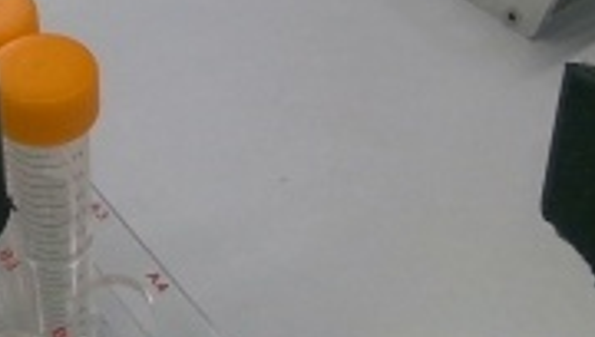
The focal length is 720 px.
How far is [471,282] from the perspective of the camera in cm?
26.5

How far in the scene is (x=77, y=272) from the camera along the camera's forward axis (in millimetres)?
160

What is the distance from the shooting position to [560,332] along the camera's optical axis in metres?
0.26

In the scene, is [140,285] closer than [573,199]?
No

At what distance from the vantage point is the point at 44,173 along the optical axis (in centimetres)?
13.5

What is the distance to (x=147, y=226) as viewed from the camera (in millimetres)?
255

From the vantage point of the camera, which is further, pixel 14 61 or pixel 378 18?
pixel 378 18

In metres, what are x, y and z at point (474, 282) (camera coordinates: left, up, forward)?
(-0.060, -0.039, 0.265)

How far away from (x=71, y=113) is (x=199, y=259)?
0.13m

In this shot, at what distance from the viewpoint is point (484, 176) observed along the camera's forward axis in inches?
11.83

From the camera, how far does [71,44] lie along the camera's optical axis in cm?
13.2

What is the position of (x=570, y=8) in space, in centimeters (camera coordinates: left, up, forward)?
(-14.3, 8.6, 39.3)

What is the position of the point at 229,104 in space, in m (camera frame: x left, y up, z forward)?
(0.029, 0.028, 0.304)

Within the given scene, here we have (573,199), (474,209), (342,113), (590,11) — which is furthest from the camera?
(590,11)

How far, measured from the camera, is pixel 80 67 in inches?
5.07

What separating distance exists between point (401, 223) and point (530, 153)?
2.88 inches

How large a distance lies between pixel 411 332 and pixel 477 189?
0.07 m

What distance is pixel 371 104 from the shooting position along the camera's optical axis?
319 millimetres

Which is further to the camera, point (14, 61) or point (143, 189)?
point (143, 189)

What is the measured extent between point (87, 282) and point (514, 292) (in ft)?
0.53

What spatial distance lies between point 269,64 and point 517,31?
0.13 meters

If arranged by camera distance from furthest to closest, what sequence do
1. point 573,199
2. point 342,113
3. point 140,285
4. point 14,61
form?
point 342,113 → point 140,285 → point 14,61 → point 573,199
